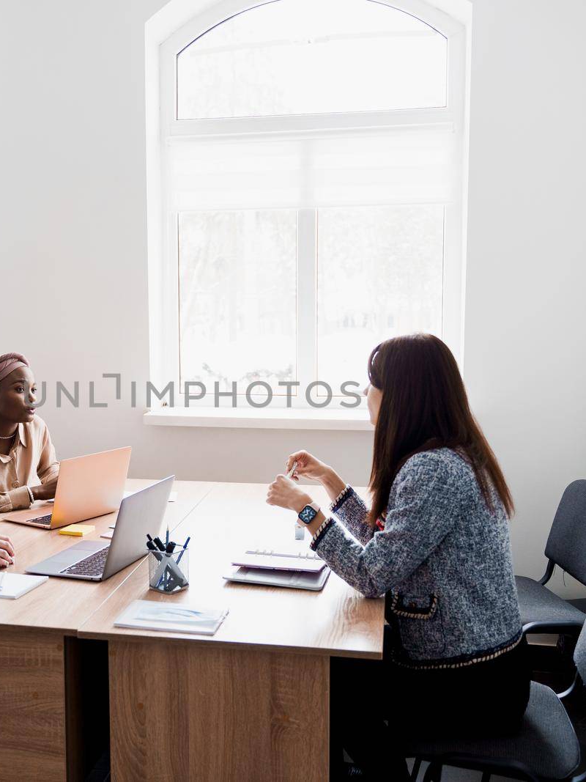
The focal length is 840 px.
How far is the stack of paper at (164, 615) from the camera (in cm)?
187.0
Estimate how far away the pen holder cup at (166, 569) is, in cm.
207.6
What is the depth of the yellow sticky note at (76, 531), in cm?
265.0
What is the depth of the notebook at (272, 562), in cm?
226.4
